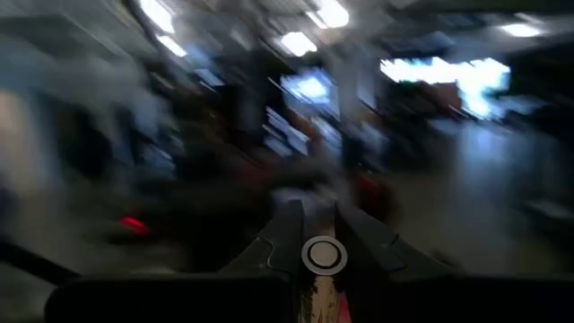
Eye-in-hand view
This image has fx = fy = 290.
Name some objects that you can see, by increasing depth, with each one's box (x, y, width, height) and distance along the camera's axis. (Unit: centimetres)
white ceiling light: [500, 23, 41, 15]; 329.7 cm
white ceiling light: [157, 36, 30, 21]; 372.3 cm
white ceiling light: [281, 32, 36, 25]; 388.4 cm

